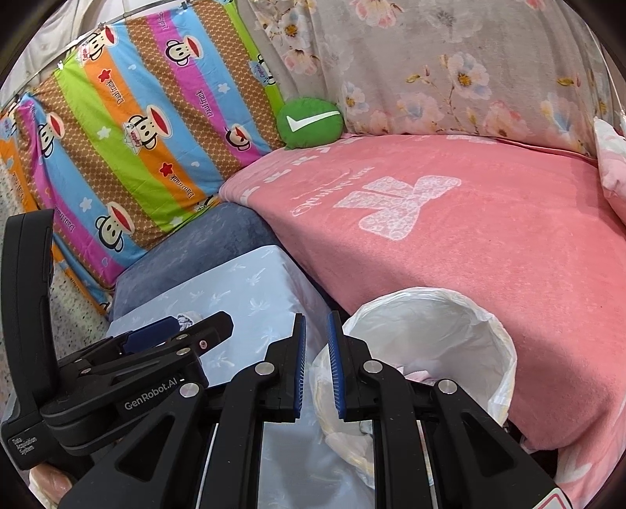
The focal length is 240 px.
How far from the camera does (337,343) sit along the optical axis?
0.10 meters

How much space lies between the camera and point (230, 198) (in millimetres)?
1025

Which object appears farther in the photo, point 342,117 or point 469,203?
point 342,117

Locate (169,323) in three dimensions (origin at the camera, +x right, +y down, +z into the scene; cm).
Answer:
(-12.6, 5.1, 17.8)

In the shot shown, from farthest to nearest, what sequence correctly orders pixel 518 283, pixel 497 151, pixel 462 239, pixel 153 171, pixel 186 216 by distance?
pixel 186 216 > pixel 153 171 > pixel 497 151 > pixel 462 239 > pixel 518 283

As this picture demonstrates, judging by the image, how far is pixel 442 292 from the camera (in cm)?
29.4

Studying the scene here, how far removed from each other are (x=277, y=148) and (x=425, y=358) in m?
1.22

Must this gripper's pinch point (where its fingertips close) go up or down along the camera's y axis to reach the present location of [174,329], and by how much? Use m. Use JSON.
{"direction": "down", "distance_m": 0.020}

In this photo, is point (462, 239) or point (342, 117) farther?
point (342, 117)

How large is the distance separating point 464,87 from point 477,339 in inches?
30.67

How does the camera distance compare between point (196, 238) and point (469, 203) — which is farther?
point (196, 238)

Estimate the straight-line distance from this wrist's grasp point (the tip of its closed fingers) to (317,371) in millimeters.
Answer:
178

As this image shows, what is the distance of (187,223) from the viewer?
41.48 inches

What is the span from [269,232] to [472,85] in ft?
2.99

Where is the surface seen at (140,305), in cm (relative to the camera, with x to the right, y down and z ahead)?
(-59.1, 14.1, 66.1)

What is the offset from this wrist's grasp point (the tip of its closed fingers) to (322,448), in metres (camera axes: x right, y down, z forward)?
(0.008, 0.171, 0.085)

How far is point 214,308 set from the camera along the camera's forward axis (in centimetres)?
47.3

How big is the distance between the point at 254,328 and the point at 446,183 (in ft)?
1.66

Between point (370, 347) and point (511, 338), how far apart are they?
21.7 centimetres

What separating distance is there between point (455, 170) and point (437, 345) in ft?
1.40

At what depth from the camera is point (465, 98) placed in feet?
1.83

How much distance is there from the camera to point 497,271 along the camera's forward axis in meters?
0.27

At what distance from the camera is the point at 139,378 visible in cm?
6.9

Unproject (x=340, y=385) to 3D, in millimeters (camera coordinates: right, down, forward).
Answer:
(9, 42, 76)

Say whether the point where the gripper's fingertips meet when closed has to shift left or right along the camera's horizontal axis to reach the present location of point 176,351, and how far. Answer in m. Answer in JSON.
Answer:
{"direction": "left", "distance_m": 0.063}

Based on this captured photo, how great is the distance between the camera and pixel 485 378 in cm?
25.2

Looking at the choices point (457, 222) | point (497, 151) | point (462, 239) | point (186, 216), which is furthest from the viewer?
point (186, 216)
